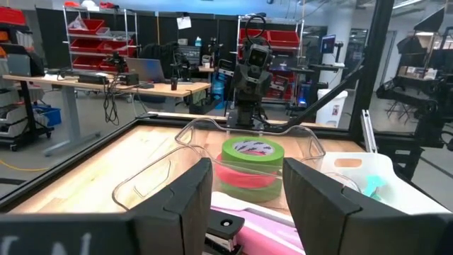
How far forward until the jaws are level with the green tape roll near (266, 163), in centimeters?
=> Approximately 25.6 cm
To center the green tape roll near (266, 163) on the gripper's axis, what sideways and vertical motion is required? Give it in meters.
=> Right 0.055 m, down 0.134 m
